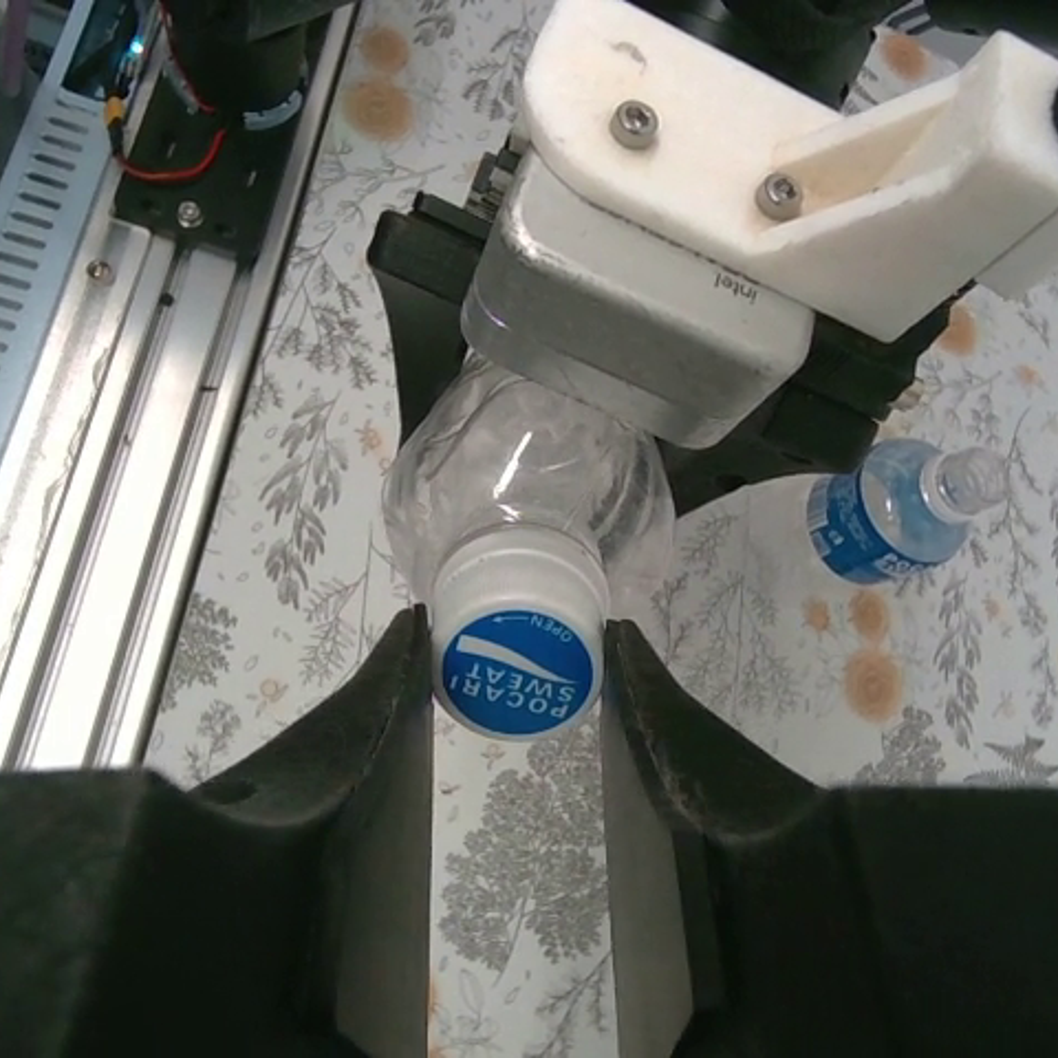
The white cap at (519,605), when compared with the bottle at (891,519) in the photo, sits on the left.
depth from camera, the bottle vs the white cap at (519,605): farther
